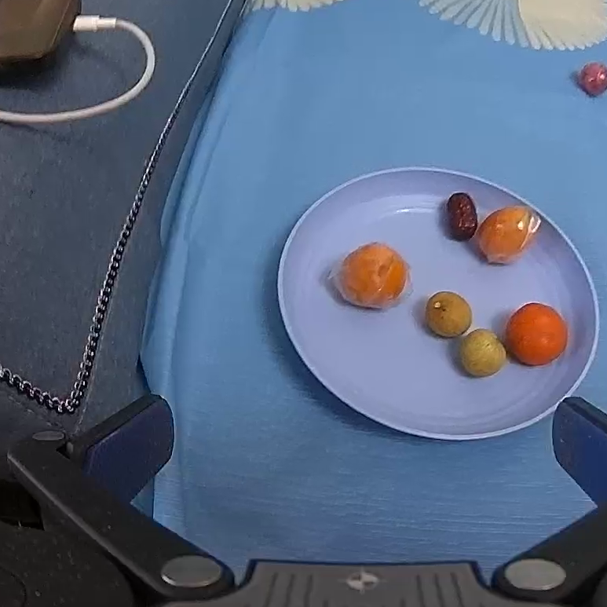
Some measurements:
In relation to the red fruit at (x=594, y=78), is the pale blue plate at (x=385, y=396) right or left in the image? Answer: left
Which horizontal direction in the frame leads the dark date at (x=461, y=215) to the red fruit at (x=594, y=78)? Answer: right
With the gripper fingers opening to 40 cm, is the pale blue plate at (x=385, y=396) narrow enough to fit between them? Answer: yes
To reach the red fruit at (x=594, y=78), which vertical direction in the picture must the pale blue plate at (x=385, y=396) travel? Answer: up
